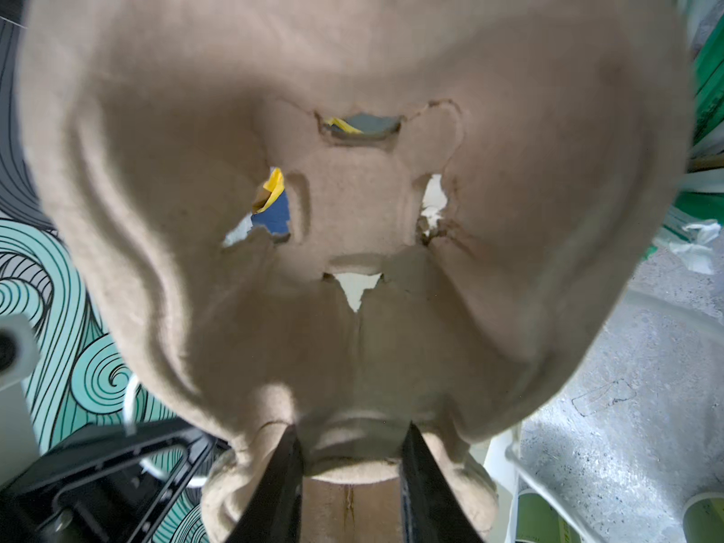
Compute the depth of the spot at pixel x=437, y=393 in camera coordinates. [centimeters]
9.1 cm
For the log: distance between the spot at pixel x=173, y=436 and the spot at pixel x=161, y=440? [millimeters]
6 mm
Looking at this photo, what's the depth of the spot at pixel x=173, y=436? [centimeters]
15.0 cm
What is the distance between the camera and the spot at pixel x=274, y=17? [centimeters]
4.4 cm
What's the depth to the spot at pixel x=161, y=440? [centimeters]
14.8 cm
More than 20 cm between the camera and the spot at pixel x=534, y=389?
no
